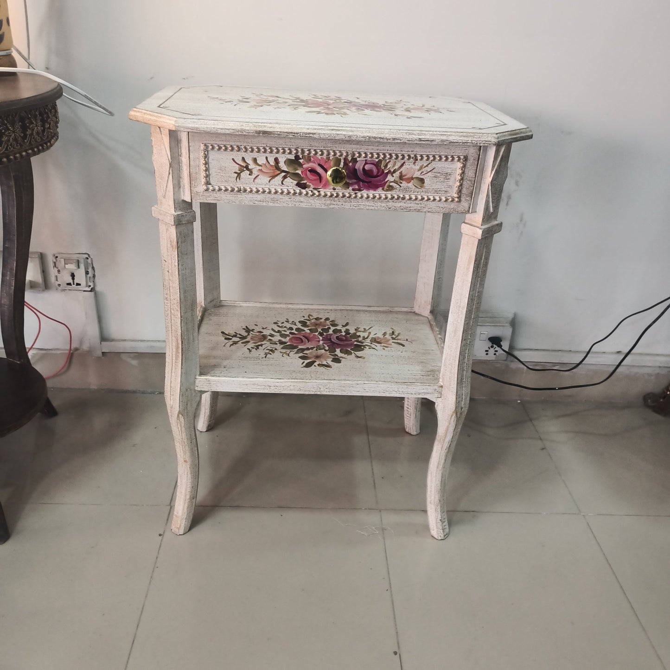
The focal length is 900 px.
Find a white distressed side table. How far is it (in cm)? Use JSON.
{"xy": [321, 176], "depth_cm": 135.5}
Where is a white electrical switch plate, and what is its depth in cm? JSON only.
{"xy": [492, 330], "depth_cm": 189.7}
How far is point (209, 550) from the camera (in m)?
1.559
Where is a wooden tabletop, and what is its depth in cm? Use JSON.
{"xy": [328, 116], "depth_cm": 137.5}
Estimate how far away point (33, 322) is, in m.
1.873
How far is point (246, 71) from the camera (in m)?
1.656
